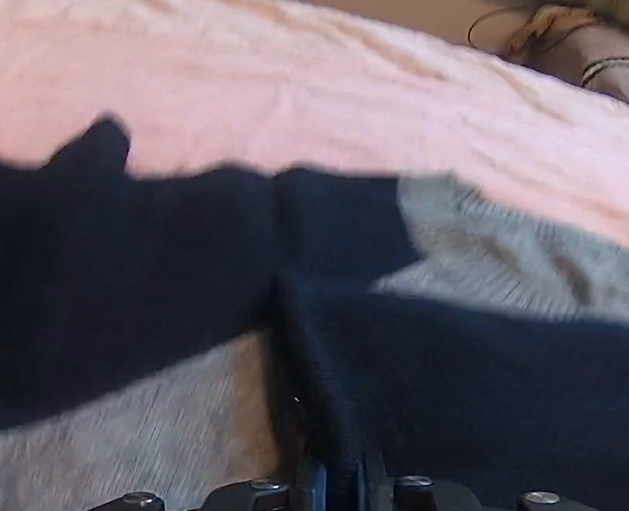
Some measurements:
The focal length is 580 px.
Question: Say how much deeper pixel (327,22) sits than pixel (44,386). In cm, please. Answer in a sentence.
Answer: The depth gap between pixel (44,386) and the farther pixel (327,22) is 33 centimeters.

Question: What's the camera depth reading for pixel (236,132)? In cm, please. Answer in a sentence.
Answer: In camera coordinates, pixel (236,132) has a depth of 30 centimeters.

Question: Please estimate how far pixel (327,22) lies from pixel (3,306). In cm, please. Answer in a sentence.
Answer: From pixel (327,22) to pixel (3,306) it is 40 centimeters.

Question: Compute the depth of pixel (200,402) in camera coordinates. In cm, please. Answer in a sentence.
Answer: The distance between the lens and pixel (200,402) is 16 centimeters.

Question: What's the depth to pixel (3,306)? In cm, please. Answer in a sentence.
Answer: Along the camera's viewing axis, pixel (3,306) is 17 centimeters out.

Question: What's the length of the vector from pixel (311,168) to pixel (200,402)? In cm, please. Answer in a sentence.
Answer: The 3D distance between pixel (311,168) and pixel (200,402) comes to 15 centimeters.

